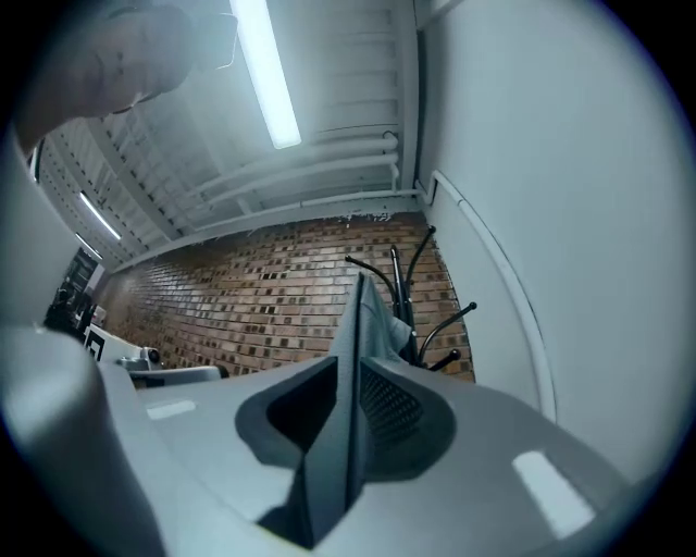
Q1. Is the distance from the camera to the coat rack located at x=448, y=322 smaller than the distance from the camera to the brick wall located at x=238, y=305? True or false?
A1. true

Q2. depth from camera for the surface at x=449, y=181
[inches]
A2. Estimated at 29.0 inches.

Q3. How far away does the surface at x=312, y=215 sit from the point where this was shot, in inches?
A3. I'd estimate 53.8 inches.

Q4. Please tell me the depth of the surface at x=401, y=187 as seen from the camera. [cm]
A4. It's about 130.1 centimeters away.

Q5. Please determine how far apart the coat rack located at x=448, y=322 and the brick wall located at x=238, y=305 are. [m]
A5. Roughly 1.133 meters in a straight line.

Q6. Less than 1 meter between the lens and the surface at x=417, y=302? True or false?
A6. true

